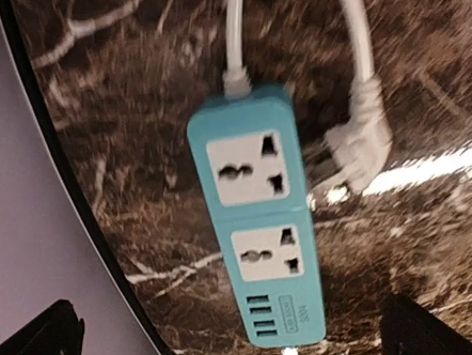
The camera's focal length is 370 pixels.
Swiping on a touchscreen showing this image from the teal power strip at (256, 213) straight over to the white plug at (357, 151), would the swipe go right or left?
right
If the white plug at (357, 151) had to be moved to sit on the centre marker, should it go right or left?
left
